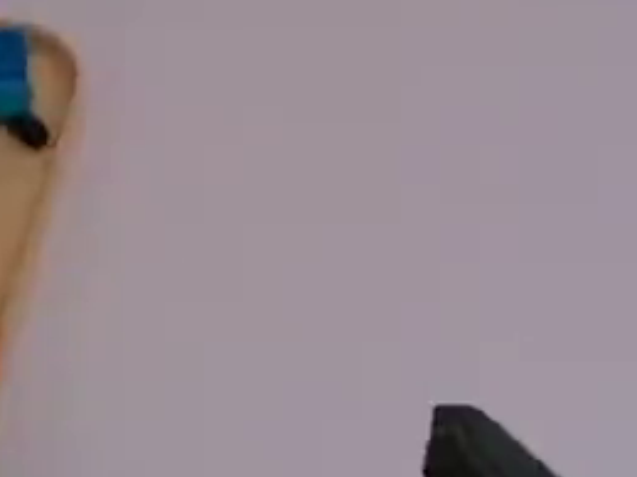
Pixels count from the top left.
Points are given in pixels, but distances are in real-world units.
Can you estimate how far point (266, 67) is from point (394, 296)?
12.2 cm
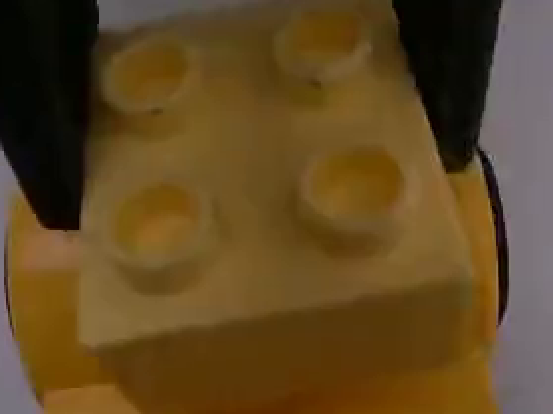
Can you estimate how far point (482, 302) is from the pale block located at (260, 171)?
3.3 cm
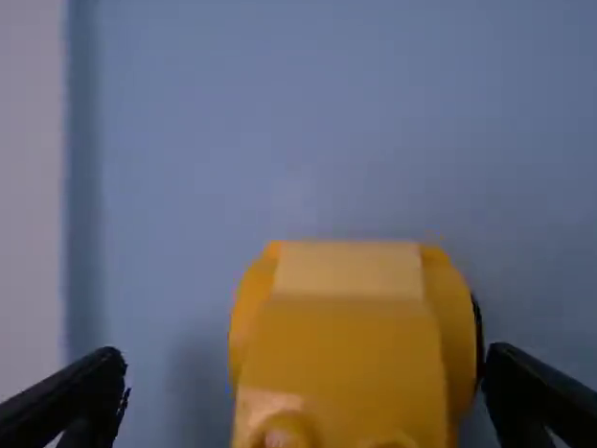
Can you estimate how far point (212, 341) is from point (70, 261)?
6.8 cm
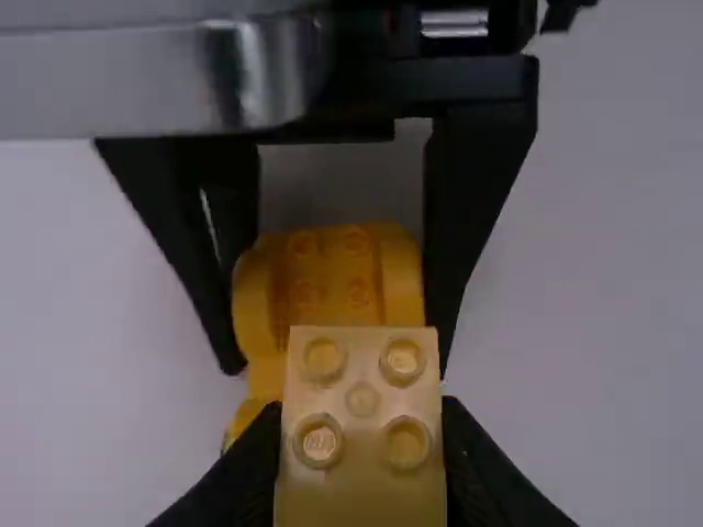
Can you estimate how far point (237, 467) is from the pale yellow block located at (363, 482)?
2.6 cm
